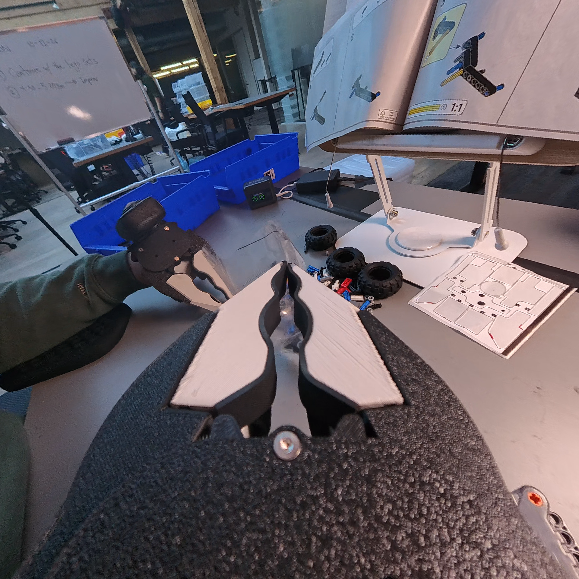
Q1. Estimate the real-world distance between the point at [430, 179] and the point at [55, 86]. Tell me briefly.
A1. 284.8 cm or so.

Q2. Is the point at [430, 179] less than 90 cm away from where the picture was taken?
A2. No.

Q3. How far away from the viewer does the point at [55, 86] sit? Answer in a sentence.
A3. Its depth is about 169.9 cm.

Q4. From the camera's point of view, is the point at [521, 207] more than 70 cm away?
A4. No.

Q5. The point at [295, 542] is how far from the point at [548, 317]? Tell me briefly.
A5. Close to 32.7 cm.

Q6. Please report the distance between the lens and the point at [549, 349]. Answer in a sentence.
A6. Its depth is about 22.4 cm.

Q7. How far away does the point at [320, 574] sit from the point where this was shot? Tell me briefly.
A7. 3.7 cm, roughly.

